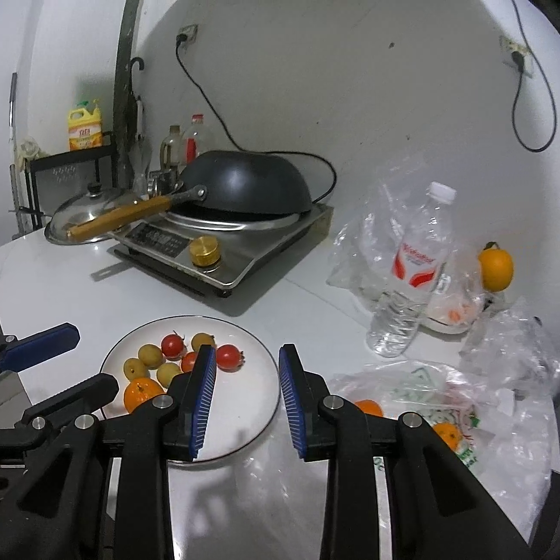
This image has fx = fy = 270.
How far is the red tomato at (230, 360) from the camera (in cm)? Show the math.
Real size ~ 2.8 cm
Opposite edges: (230, 344), (230, 371)
Size in the image = 371 - 344 = 27 px
Distance = focal length * real size / size in the image = 270 * 2.8 / 27 = 28.0 cm
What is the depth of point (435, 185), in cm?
22.0
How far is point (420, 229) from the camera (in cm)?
24.1
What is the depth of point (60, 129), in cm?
73.8
